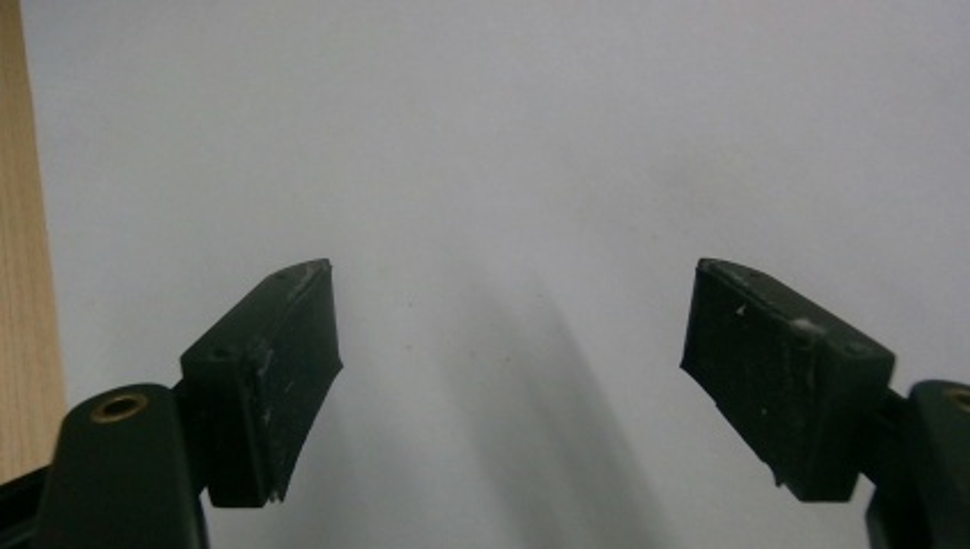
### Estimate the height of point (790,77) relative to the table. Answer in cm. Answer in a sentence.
It's 0.0 cm up.

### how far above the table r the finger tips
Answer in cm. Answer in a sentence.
The tips are 4.0 cm up.

